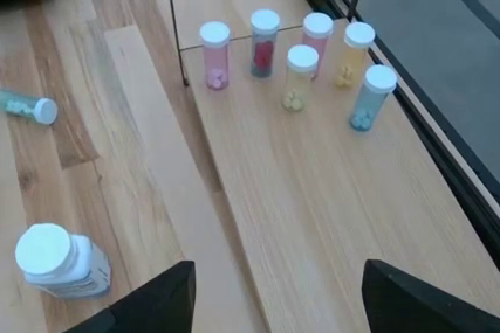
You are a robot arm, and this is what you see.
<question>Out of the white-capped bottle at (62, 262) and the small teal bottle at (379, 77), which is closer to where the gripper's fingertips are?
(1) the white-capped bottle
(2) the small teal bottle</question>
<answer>1</answer>
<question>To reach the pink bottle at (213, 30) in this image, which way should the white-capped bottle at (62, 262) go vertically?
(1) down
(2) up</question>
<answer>2</answer>
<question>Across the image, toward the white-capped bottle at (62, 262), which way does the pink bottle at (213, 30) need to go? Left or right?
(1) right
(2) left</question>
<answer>2</answer>
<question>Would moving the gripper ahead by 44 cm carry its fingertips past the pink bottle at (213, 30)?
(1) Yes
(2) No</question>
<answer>1</answer>
